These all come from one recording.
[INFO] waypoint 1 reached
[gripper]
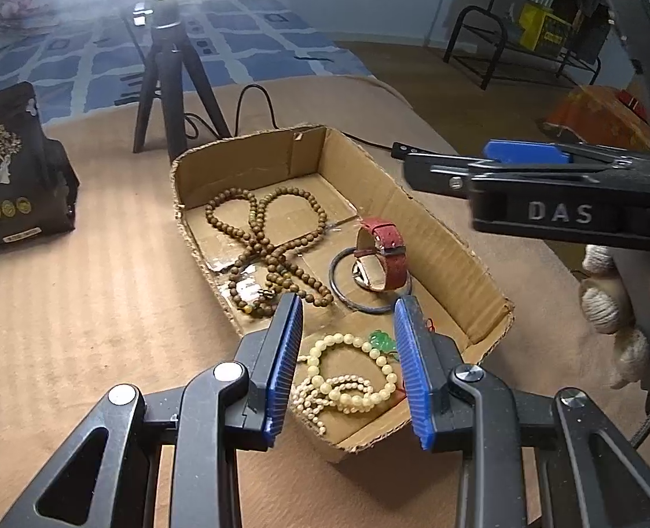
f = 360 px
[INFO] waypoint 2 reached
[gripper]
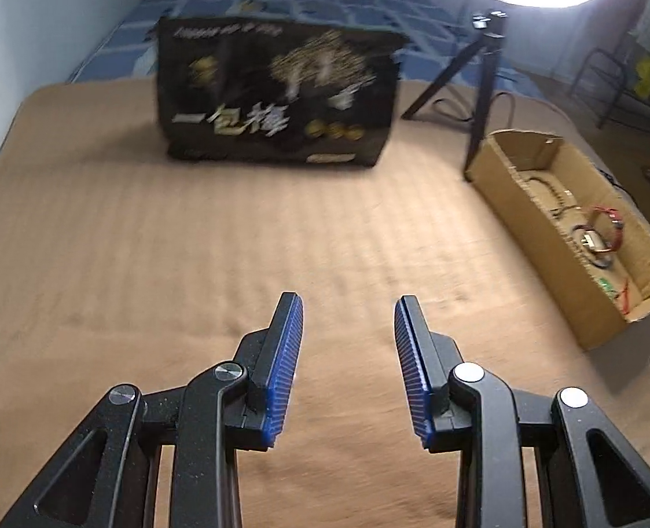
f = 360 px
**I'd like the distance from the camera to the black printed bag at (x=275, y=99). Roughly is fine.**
Estimated at 309 millimetres.

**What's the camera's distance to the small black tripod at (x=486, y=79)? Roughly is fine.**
333 millimetres or so.

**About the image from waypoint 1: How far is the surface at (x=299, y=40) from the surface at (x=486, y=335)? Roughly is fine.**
About 727 millimetres, straight-line.

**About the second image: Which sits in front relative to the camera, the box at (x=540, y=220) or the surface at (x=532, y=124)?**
The box at (x=540, y=220) sits closer.

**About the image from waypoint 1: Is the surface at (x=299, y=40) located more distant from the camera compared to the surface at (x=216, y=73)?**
yes

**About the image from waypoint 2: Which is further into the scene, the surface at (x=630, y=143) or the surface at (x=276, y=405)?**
Probably the surface at (x=630, y=143).

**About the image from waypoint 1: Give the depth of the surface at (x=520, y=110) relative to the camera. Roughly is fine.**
About 1452 millimetres.

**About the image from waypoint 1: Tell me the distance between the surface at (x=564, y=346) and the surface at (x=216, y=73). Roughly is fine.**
635 millimetres

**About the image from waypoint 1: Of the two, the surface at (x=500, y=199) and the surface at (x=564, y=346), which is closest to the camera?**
the surface at (x=500, y=199)

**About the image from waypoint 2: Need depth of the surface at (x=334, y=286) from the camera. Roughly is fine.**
Estimated at 286 millimetres.

